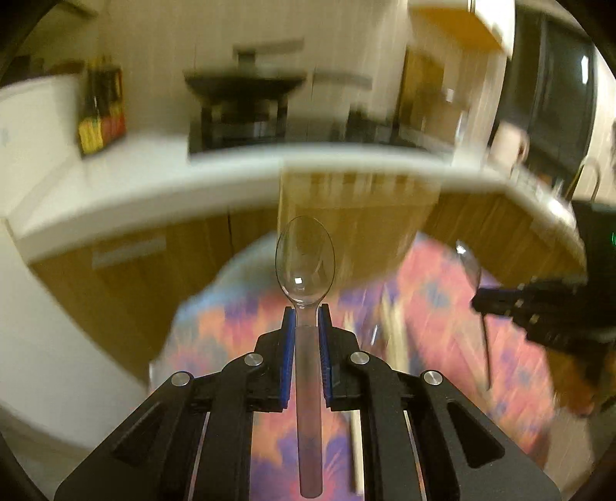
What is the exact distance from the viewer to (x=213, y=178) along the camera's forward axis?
28.2 centimetres

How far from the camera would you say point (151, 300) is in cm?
37.0

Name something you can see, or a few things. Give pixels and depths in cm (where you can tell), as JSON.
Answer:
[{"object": "clear spoon", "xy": [305, 262]}, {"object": "basket", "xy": [354, 215], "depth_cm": 22.3}]

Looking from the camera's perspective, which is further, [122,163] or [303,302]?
[122,163]

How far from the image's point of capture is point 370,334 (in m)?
0.263

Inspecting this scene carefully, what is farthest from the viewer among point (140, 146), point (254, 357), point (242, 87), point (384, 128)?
point (384, 128)

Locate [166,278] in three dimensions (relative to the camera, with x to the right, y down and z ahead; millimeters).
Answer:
(-246, 39, 358)

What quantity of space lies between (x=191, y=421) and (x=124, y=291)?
0.402m

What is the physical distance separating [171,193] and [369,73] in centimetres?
100.2

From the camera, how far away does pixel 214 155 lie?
13.61 inches

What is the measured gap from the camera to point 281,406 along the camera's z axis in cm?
6.4

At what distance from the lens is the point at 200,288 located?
0.410 m

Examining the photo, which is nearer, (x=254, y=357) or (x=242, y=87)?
(x=254, y=357)

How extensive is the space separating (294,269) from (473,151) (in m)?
1.581

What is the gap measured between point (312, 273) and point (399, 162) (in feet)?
1.333

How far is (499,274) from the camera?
0.831 metres

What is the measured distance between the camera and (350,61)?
0.727 meters

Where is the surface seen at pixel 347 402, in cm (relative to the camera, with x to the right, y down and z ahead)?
(1.2, 4.6, 6.4)
